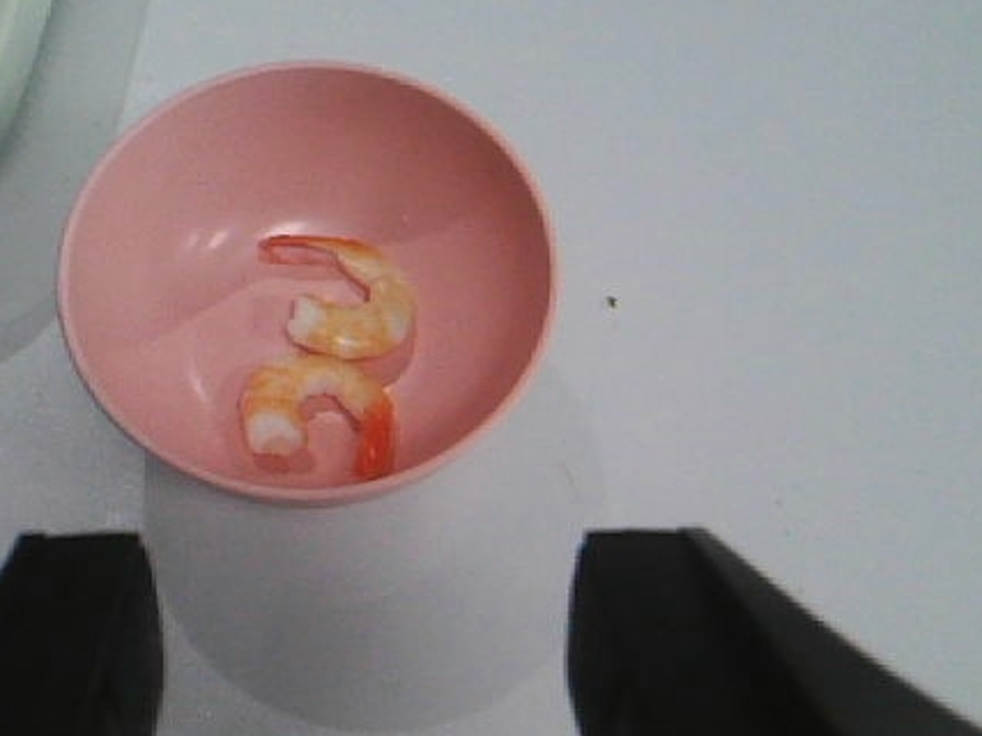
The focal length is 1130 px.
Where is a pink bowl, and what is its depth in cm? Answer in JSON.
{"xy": [290, 148], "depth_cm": 35.0}
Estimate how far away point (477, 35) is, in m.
0.418
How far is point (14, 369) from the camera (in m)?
0.358
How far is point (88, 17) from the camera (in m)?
0.419
